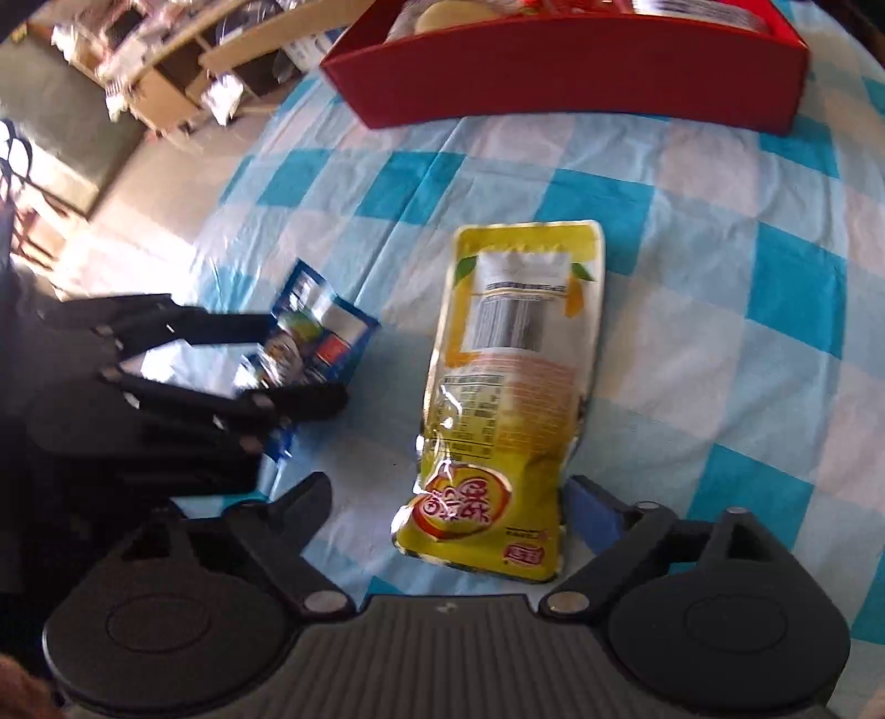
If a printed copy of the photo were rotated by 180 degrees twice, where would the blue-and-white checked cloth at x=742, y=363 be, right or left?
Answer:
Right.
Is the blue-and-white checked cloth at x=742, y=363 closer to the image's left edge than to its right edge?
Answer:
No.
